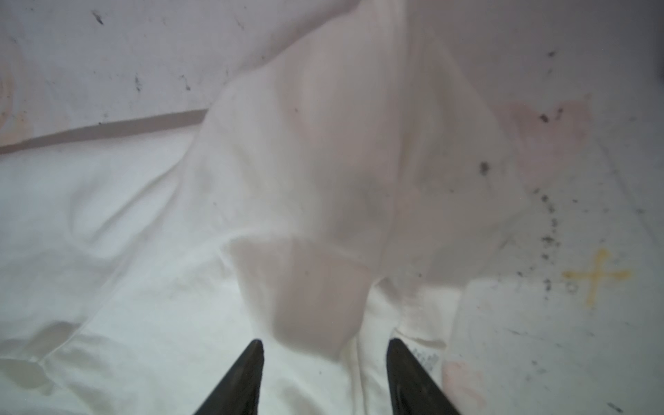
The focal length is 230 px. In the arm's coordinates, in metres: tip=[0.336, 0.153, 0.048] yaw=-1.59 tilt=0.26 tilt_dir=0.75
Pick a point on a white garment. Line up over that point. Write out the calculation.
White garment: pixel (183, 242)
Going straight down, the gripper lands at: (336, 296)
Offset right in the picture ≈ -0.085 m
Offset up in the picture ≈ 0.027 m
Picture right, in the arm's axes = (cos(yaw), sin(yaw)) = (cos(-1.59), sin(-1.59)) = (-0.019, -1.000)
Picture up, in the arm's axes = (-sin(yaw), cos(yaw)) = (1.000, -0.019)
Move = offset right × picture right + offset up × picture up = -0.085 × (-0.019, -1.000) + 0.027 × (1.000, -0.019) = (0.029, 0.084) m
Target = tip + move = (0.336, 0.153) + (0.029, 0.084) = (0.365, 0.237) m
Distance to move = √(0.029² + 0.084²) = 0.089 m
Already lined up (within 0.02 m)? 0.089 ≥ 0.02, so no
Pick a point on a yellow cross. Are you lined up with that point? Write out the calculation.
Yellow cross: pixel (596, 274)
Going straight down, the gripper lands at: (336, 296)
Offset right in the picture ≈ 0.120 m
Offset up in the picture ≈ 0.022 m
Picture right, in the arm's axes = (cos(yaw), sin(yaw)) = (cos(-1.59), sin(-1.59)) = (-0.019, -1.000)
Picture up, in the arm's axes = (-sin(yaw), cos(yaw)) = (1.000, -0.019)
Move = offset right × picture right + offset up × picture up = 0.120 × (-0.019, -1.000) + 0.022 × (1.000, -0.019) = (0.020, -0.120) m
Target = tip + move = (0.336, 0.153) + (0.020, -0.120) = (0.356, 0.033) m
Distance to move = √(0.020² + (-0.120)²) = 0.122 m
Lined up (within 0.02 m)? 0.122 ≥ 0.02, so no
